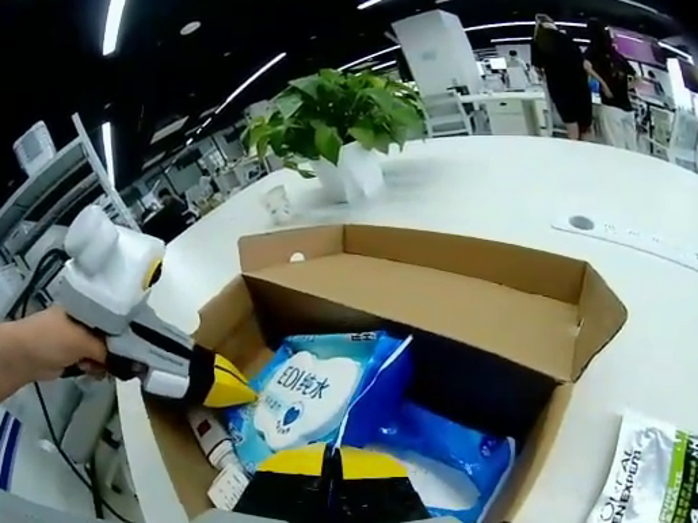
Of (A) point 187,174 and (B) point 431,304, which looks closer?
(B) point 431,304

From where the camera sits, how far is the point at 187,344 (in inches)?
8.06

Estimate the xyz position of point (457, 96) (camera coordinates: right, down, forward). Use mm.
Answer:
(1156, -1806, 2551)

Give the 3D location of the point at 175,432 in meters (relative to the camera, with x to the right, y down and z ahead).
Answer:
(-0.140, 0.133, 0.168)

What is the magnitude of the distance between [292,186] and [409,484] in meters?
1.088

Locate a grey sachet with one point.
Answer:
[651,496]

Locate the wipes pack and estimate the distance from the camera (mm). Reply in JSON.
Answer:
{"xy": [305, 396], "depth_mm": 159}

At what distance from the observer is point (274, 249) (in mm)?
315

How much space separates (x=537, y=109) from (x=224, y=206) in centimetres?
321.3

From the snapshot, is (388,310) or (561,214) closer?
(388,310)

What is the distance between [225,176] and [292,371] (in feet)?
19.368

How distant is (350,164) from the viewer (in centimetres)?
57.4

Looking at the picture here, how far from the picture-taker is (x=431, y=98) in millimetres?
2714

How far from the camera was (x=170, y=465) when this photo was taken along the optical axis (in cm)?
11.5

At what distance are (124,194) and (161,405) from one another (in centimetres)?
626.9

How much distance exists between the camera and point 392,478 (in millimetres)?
66

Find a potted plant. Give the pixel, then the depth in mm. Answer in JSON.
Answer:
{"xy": [339, 125], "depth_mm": 499}

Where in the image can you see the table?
[685, 315]

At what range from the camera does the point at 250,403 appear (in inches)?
8.03

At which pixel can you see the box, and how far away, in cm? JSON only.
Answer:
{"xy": [564, 328], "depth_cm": 14.0}

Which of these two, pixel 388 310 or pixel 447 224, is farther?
pixel 447 224

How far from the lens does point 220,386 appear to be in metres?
0.186
